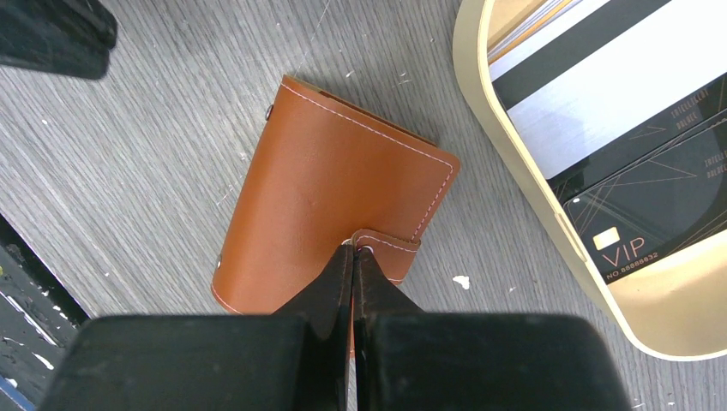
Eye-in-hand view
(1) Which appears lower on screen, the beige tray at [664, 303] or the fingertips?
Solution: The beige tray at [664, 303].
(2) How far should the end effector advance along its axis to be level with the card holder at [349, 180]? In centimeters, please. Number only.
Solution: 1.8
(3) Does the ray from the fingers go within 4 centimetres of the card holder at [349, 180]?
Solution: Yes.
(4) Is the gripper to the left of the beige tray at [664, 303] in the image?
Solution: Yes.
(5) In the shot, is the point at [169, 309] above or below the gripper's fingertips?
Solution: Below.
